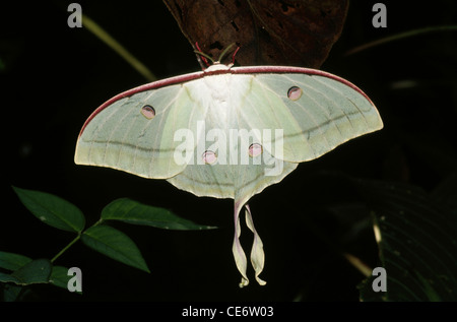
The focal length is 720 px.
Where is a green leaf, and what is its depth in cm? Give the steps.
Position in the image: (147, 215)
Endpoints: (105, 207), (214, 228)
Apparent span = sqrt((214 - 105)^2 + (228 - 207)^2) = 111 px
Actual span: about 4.0 cm
Distance from the camera = focal length * actual span / apparent span = 720 * 4.0 / 111 = 25.9 cm
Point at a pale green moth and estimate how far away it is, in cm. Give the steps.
Position in the image: (227, 132)
Endpoints: (78, 147), (377, 117)
Apparent span = sqrt((377 - 78)^2 + (147 - 117)^2) = 301 px
Actual span: about 10.4 cm
Distance from the camera = focal length * actual span / apparent span = 720 * 10.4 / 301 = 24.9 cm
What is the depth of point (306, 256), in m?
0.39
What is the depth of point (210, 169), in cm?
25.8
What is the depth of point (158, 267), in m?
0.35
